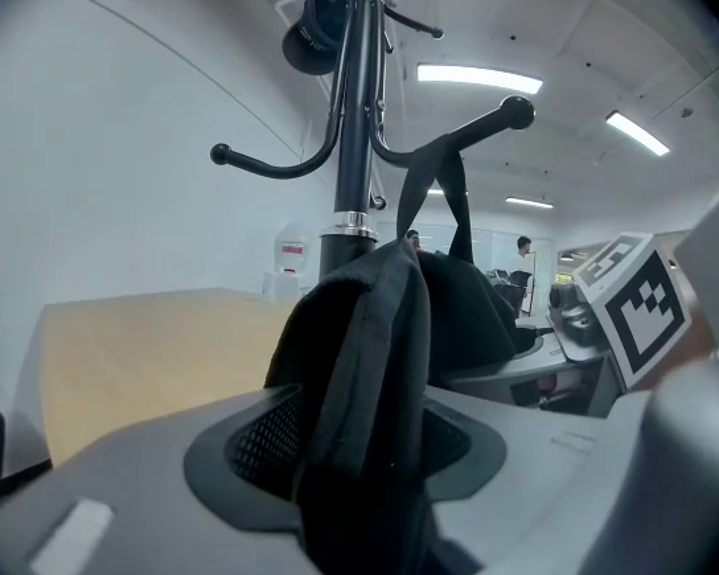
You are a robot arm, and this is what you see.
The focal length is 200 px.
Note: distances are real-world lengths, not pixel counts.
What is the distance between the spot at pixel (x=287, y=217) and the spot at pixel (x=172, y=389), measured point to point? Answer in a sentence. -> The actual distance between the spot at pixel (x=287, y=217) and the spot at pixel (x=172, y=389) is close to 1.89m.
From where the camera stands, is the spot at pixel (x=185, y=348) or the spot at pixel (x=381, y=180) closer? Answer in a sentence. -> Looking at the spot at pixel (x=185, y=348) and the spot at pixel (x=381, y=180), the camera sits closer to the spot at pixel (x=185, y=348).
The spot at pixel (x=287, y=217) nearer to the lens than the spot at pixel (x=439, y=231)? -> yes
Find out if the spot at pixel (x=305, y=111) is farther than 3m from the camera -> no
